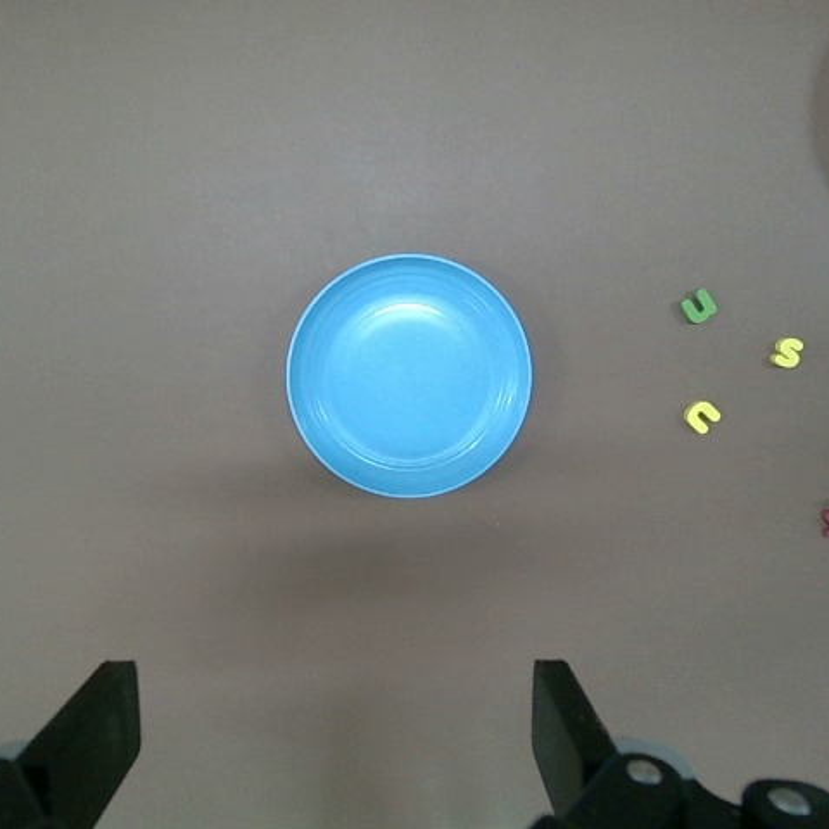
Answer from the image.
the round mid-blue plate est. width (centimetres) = 19.6
